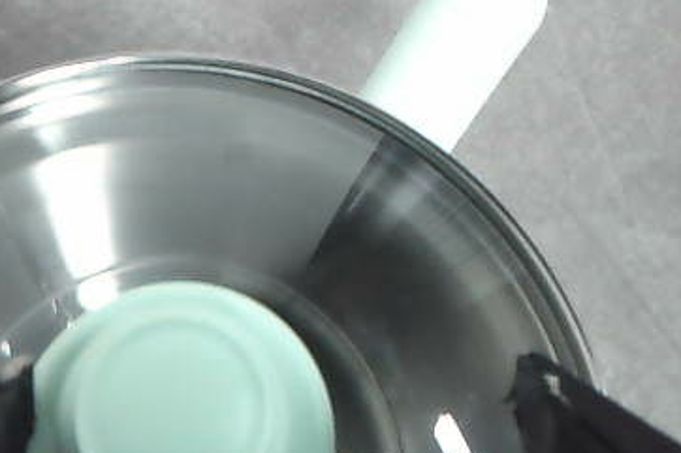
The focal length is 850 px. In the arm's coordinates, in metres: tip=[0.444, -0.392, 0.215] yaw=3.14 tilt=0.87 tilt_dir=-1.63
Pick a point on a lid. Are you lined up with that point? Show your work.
Lid: at (76, 187)
Spot straight below the gripper: (282, 384)
Offset right in the image ≈ -0.040 m
Offset up in the image ≈ 0.052 m
Image right, in the arm's axes = (cos(yaw), sin(yaw)) = (cos(3.14), sin(3.14)) = (-1.000, 0.002)
Image up, in the arm's axes = (-sin(yaw), cos(yaw)) = (-0.002, -1.000)
Move = offset right × image right + offset up × image up = -0.040 × (-1.000, 0.002) + 0.052 × (-0.002, -1.000) = (0.040, -0.052) m
Target = tip + move = (0.444, -0.392) + (0.040, -0.052) = (0.484, -0.444) m
Distance to move = √(0.040² + (-0.052)²) = 0.066 m
Lined up (within 0.02 m)? 0.066 ≥ 0.02, so no
